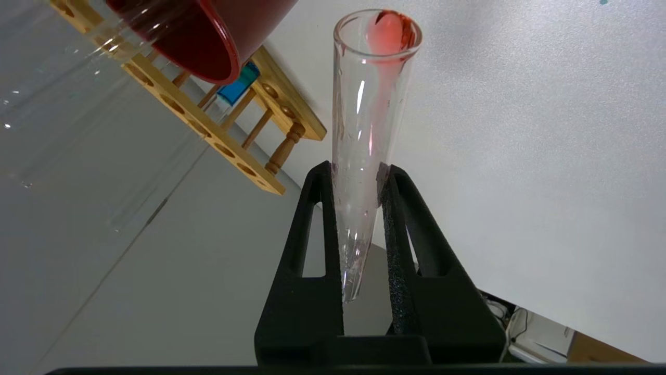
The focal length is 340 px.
pixel <632, 74> further than 300 millimeters from cam
Reply YES or NO. Answer: NO.
How far from the camera would you say pixel <467, 30> is? Answer: Roughly 170 millimeters from the viewpoint.
Depth estimate for pixel <220, 175>, please. Answer: 547 millimeters, roughly.
Is pixel <281, 82> nearer the camera than pixel <60, 114> is? Reply YES or NO. Answer: YES.
For this image, determine the depth of pixel <497, 242>. Answer: 368 millimeters, roughly.
how far is pixel <467, 30> from pixel <632, 74> in real life Answer: Close to 73 millimeters.
